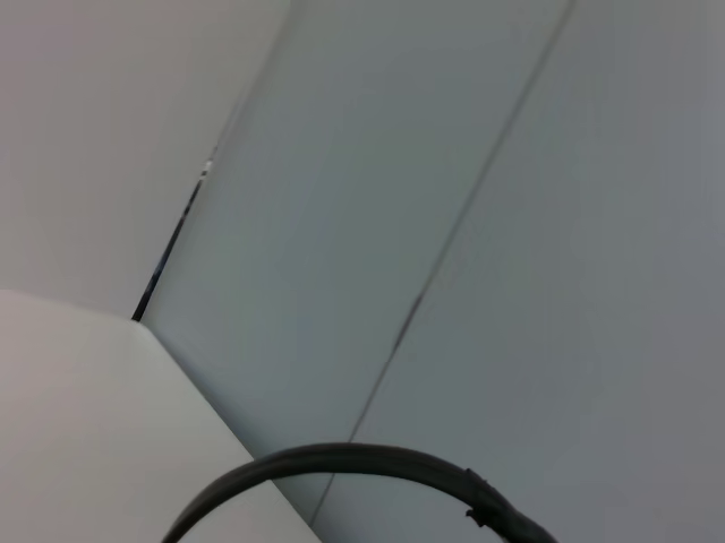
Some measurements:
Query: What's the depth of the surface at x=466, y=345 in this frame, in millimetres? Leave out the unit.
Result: 494
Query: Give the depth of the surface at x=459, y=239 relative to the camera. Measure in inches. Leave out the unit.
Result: 20.6
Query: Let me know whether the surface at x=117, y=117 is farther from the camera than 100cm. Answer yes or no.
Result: No.
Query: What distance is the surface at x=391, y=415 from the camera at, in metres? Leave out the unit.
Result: 0.528
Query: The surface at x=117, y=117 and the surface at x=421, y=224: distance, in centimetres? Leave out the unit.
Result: 37.6
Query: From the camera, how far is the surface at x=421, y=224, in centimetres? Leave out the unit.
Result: 55.4
